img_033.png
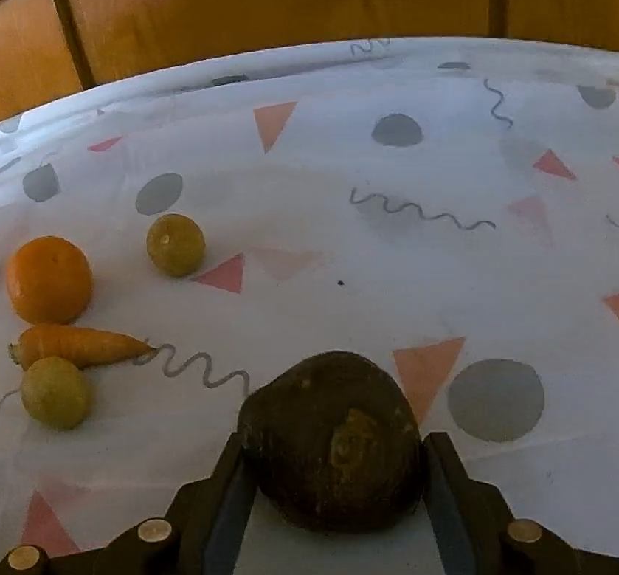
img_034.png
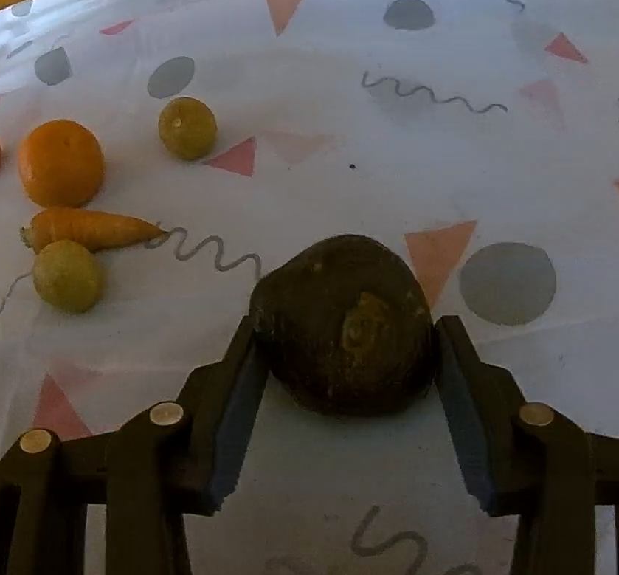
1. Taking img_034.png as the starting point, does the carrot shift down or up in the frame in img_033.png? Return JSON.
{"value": "down"}
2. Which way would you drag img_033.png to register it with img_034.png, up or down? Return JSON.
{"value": "up"}
